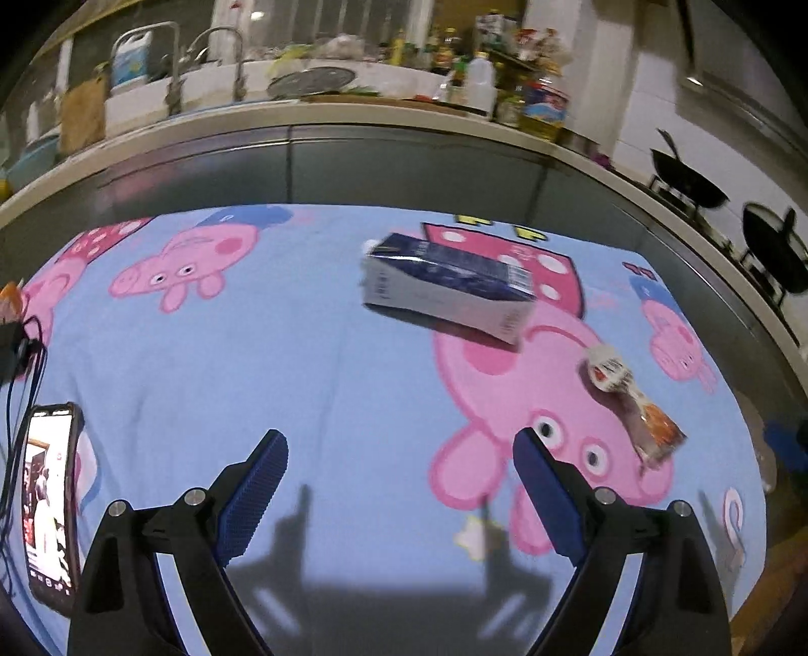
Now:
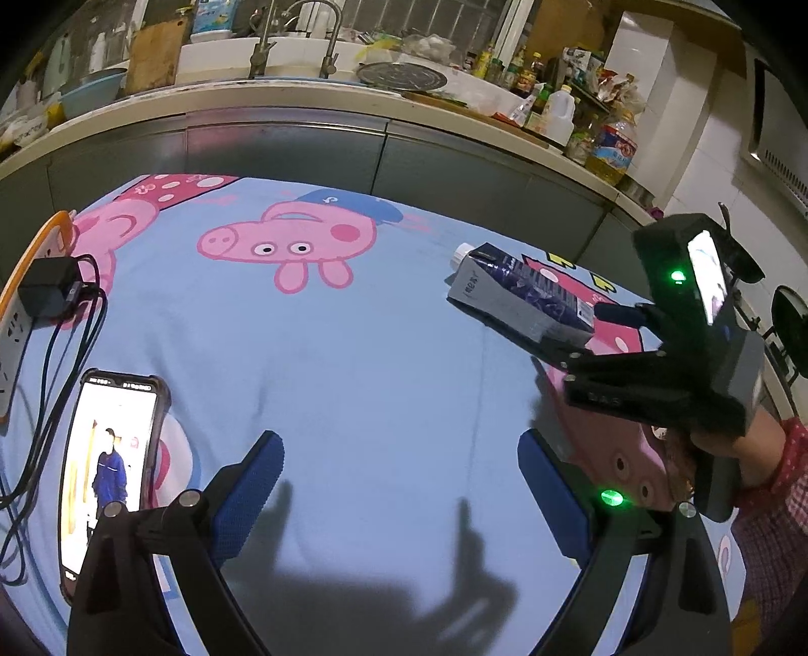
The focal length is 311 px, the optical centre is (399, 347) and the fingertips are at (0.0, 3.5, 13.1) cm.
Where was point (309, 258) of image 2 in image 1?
[191, 277]
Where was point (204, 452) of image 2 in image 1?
[102, 458]
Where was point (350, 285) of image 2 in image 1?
[222, 294]
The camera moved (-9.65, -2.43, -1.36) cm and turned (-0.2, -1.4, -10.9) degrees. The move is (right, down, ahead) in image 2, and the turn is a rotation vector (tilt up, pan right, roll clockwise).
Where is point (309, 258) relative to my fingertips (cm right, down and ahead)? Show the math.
Same point in image 1: (191, 277)
Lens distortion: too large to triangulate
Depth by eye ≈ 26.5 cm
Right of the camera ≈ -8.2 cm
Down from the camera ≈ -8.1 cm
From the fingertips = (right, down, depth) - fingertips = (-8.2, -8.1, 26.5) - (0.0, 3.5, 13.1) = (-8.2, -11.6, 13.4) cm
Would the fingertips close on that exact spot? no
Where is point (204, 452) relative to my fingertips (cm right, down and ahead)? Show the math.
Same point in image 1: (102, 458)
Lens distortion: too large to triangulate
Depth by eye ≈ 14.2 cm
Right of the camera ≈ -10.9 cm
Down from the camera ≈ 5.9 cm
From the fingertips = (right, down, depth) - fingertips = (-10.9, 5.9, 14.2) - (0.0, 3.5, 13.1) = (-10.9, 2.4, 1.1) cm
Would the fingertips close on that exact spot? no
